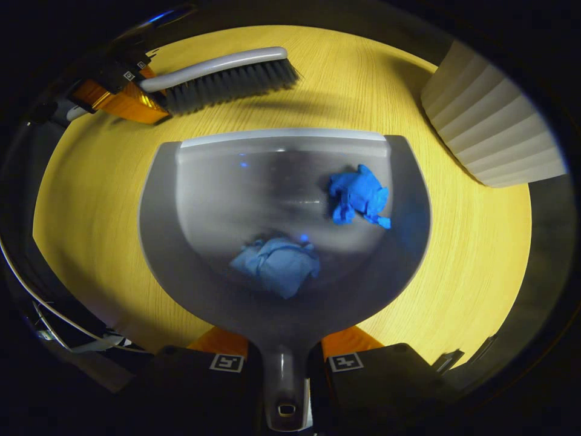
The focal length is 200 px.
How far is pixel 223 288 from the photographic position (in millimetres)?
128

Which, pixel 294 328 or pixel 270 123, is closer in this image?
pixel 294 328

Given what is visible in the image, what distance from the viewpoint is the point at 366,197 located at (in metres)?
0.129

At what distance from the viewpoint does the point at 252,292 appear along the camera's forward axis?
13.5 centimetres

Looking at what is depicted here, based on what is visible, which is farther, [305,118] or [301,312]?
[305,118]

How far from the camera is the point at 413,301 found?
13.9 centimetres

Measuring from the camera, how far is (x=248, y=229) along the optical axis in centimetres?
14.7

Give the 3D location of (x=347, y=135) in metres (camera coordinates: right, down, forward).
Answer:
(0.049, -0.079, 0.145)

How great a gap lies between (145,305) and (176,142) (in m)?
0.196

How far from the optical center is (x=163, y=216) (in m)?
0.129

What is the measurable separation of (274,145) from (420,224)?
0.430ft

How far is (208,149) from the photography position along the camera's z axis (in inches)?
5.91

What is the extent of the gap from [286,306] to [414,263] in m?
0.092

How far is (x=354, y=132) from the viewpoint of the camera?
147 mm

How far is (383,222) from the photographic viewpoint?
137mm

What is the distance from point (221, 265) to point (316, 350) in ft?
0.332

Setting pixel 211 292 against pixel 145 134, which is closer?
pixel 211 292

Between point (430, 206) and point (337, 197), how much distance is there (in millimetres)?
71

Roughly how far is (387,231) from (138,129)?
325 millimetres

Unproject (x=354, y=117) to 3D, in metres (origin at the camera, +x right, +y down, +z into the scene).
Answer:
(0.066, -0.115, 0.164)

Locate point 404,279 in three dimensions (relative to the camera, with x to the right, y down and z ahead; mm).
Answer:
(71, 42, 99)
